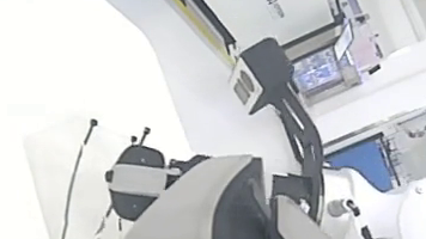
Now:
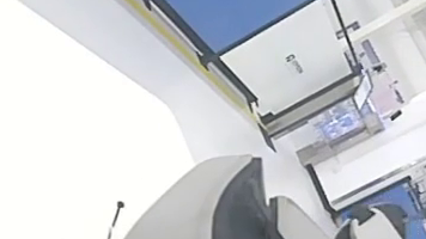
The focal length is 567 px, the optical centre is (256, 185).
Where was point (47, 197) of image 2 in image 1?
[9, 120]
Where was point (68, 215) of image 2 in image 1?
[32, 141]
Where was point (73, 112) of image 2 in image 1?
[41, 30]
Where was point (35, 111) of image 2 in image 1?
out of view
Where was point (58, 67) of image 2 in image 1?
out of view
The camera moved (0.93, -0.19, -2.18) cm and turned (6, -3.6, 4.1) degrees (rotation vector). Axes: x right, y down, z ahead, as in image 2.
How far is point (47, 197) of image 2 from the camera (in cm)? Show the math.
Match in image 1: (9, 120)
Lens distortion: small
With the camera's turn undone = (9, 120) rotated by (-6, 3.6, -4.1) degrees = (50, 197)
Shift in x = 50 - 47 = 3 px, too small to triangulate
Depth by eye ≈ 44.7 cm
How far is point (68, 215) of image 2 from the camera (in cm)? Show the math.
Match in image 1: (32, 141)
Lens distortion: small
With the camera's turn undone = (32, 141) rotated by (-6, 3.6, -4.1) degrees = (72, 215)
Shift in x = 72 - 68 = 4 px, too small to triangulate
Depth by eye ≈ 46.6 cm
